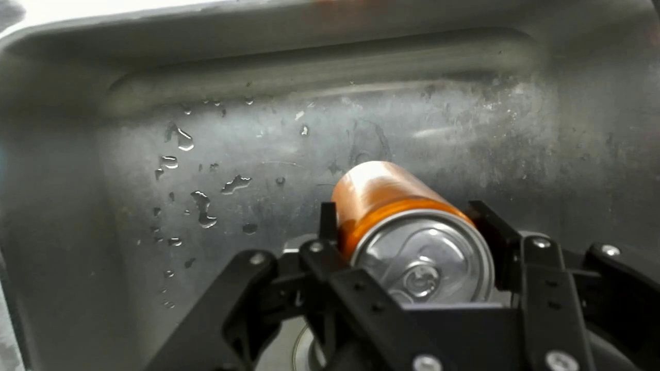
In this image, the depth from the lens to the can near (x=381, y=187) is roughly 0.17 m.
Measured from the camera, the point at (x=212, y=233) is 0.30 m away.
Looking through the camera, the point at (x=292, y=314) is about 0.12 m away.
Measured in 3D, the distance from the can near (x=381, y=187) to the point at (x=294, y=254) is 0.06 m.
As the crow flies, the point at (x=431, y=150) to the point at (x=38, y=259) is 0.27 m.
